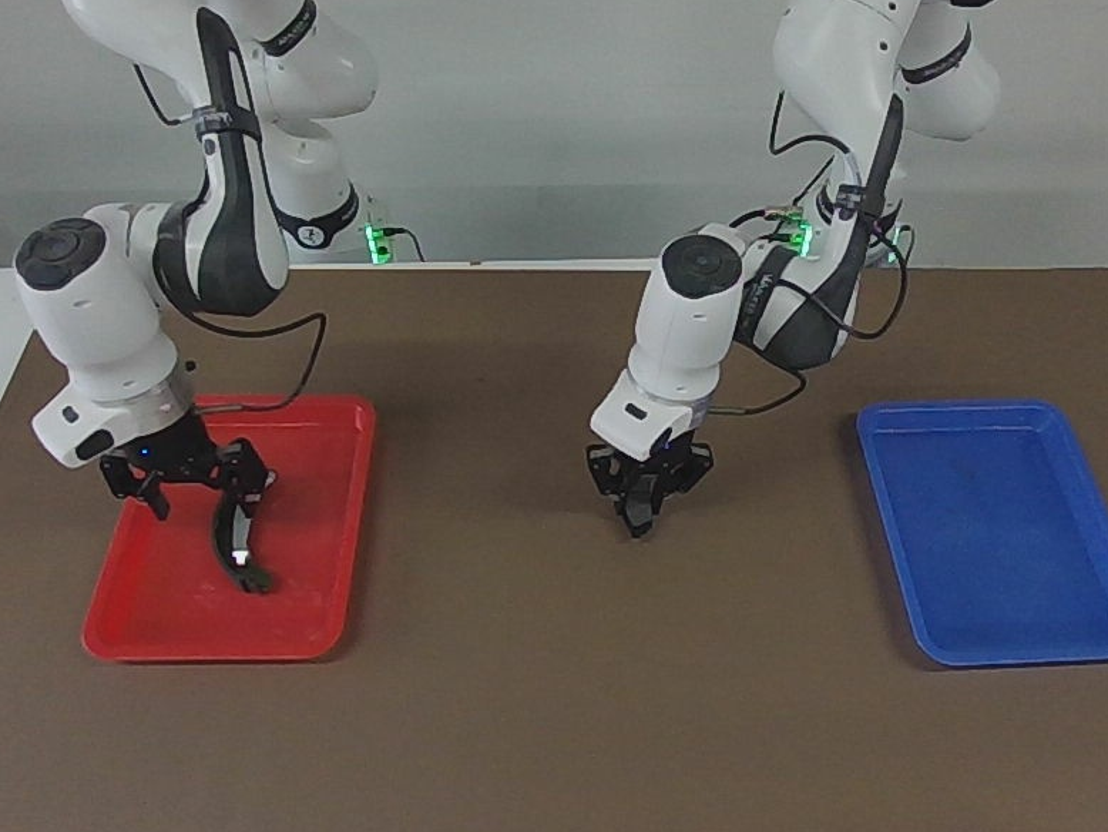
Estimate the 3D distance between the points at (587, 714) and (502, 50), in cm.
126.8
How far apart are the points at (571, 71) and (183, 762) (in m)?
1.363
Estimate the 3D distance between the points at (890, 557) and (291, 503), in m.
0.685
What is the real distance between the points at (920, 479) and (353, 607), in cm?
66.9
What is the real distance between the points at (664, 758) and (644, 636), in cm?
12.7
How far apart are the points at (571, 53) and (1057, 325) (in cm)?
99.4
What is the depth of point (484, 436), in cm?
107.4
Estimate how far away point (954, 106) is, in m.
1.099
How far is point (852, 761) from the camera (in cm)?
85.9
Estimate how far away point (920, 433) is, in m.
1.079
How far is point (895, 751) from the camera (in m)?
0.862
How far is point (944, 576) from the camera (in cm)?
96.9
